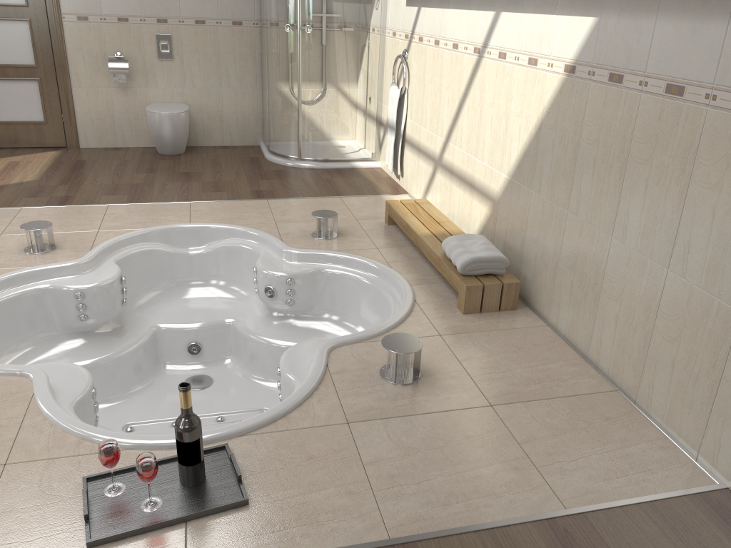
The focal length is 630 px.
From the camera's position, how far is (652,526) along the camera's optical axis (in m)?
1.68

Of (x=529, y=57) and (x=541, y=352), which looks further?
(x=529, y=57)

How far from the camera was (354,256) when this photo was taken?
3.31m

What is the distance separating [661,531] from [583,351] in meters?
0.92

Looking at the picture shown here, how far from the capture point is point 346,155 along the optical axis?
16.8 ft

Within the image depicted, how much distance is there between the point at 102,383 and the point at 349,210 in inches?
71.2

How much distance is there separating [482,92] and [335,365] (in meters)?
1.70

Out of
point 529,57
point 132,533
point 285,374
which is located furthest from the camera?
point 529,57

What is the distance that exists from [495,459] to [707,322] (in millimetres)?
743

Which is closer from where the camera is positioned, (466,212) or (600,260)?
(600,260)

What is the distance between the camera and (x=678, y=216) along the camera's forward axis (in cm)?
195

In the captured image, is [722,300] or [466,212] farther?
[466,212]

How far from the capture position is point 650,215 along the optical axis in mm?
2070

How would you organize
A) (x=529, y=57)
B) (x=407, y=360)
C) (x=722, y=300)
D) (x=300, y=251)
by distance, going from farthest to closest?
(x=300, y=251) → (x=529, y=57) → (x=407, y=360) → (x=722, y=300)

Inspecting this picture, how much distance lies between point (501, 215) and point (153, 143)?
3.62 meters

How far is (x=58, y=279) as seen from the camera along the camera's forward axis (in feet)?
10.1

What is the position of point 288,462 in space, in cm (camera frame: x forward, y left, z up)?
(185, 23, -55)

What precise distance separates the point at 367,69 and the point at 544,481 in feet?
12.5

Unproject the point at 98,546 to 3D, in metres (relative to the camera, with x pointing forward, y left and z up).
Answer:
(1.55, 0.65, -0.67)

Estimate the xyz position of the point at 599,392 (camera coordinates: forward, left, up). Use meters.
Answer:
(2.26, -0.83, -0.42)

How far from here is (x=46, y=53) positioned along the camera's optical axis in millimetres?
5101

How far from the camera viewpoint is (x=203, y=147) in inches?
222

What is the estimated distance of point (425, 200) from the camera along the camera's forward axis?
153 inches
